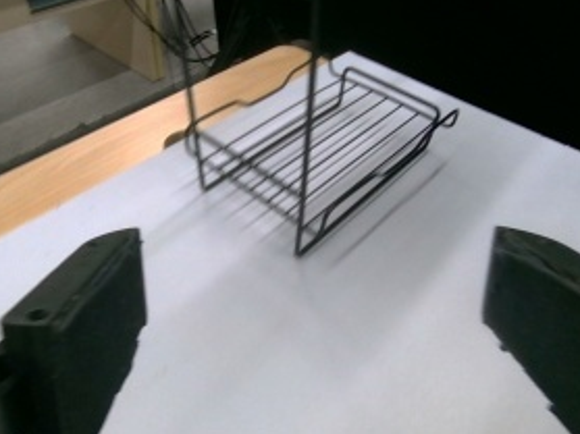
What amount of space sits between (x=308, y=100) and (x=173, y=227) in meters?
0.165

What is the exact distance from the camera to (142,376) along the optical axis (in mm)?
267

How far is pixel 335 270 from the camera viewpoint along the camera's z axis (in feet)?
1.101

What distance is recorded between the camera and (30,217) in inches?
14.82

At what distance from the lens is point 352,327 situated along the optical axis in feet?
0.993

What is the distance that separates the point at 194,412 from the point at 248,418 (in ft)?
0.103

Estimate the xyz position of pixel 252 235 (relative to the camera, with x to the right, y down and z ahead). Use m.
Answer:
(-0.030, 0.015, 0.354)

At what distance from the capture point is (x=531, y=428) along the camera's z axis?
26.3 centimetres

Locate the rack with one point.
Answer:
(312, 154)

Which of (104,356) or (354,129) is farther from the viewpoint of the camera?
(354,129)

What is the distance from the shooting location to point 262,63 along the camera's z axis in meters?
0.589

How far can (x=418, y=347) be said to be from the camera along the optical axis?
0.296 meters

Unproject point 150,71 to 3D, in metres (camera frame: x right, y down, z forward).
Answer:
(-0.523, -0.545, 1.674)

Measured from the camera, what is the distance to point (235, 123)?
18.07 inches

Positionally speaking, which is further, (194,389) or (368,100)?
(368,100)

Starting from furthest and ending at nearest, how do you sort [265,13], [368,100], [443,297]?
[265,13]
[368,100]
[443,297]

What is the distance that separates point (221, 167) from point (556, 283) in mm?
354

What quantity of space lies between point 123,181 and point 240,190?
0.333ft
